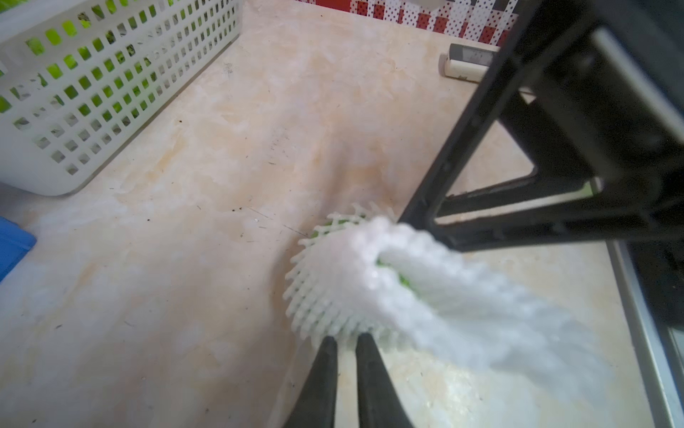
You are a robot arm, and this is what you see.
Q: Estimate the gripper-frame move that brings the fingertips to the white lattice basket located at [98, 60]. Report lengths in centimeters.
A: left: 16.8 cm, then up: 10.0 cm, then forward: 12.7 cm
